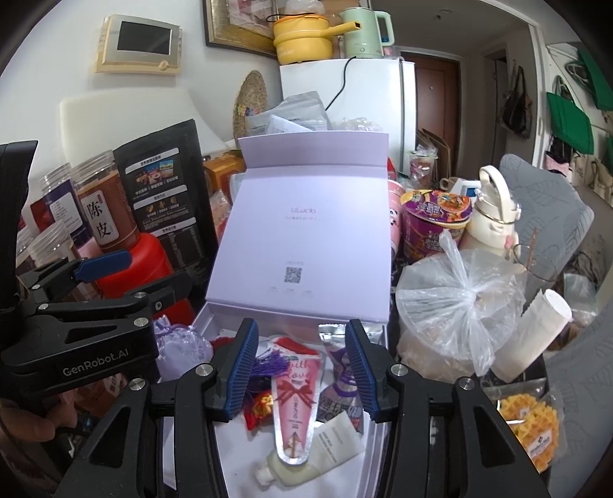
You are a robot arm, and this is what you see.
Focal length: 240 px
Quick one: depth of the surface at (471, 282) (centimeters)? 19.8
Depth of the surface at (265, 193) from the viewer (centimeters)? 33.0
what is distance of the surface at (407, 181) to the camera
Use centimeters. 61.7
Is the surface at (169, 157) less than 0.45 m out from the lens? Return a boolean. true
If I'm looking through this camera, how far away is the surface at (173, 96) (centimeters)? 40.0
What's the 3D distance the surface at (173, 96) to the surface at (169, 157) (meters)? 0.318
